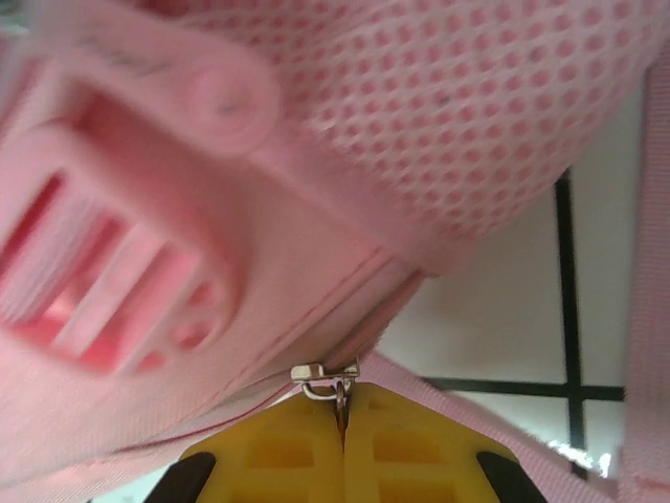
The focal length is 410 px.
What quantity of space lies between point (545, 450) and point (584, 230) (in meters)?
0.060

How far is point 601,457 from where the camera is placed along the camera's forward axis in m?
0.107

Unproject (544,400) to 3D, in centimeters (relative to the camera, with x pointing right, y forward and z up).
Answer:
(5.7, 11.1, -3.9)

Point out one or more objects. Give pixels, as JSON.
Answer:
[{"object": "mesh side pocket", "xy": [492, 116]}]

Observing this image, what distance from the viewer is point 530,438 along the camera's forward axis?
11.3 centimetres

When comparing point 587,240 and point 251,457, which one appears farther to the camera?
point 587,240

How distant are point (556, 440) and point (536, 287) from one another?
0.137 ft

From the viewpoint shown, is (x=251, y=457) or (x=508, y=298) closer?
(x=251, y=457)

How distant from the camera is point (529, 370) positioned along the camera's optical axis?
11.2 cm

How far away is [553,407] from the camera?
0.110 m

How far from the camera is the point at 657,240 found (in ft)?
0.325

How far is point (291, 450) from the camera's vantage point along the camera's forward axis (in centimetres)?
7.1

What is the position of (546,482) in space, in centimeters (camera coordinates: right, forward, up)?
(5.8, 11.2, -6.2)

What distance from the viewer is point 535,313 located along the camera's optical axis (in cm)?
11.1

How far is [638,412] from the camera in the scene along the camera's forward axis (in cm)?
10.3

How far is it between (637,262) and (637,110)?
0.121 ft

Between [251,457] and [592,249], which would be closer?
[251,457]
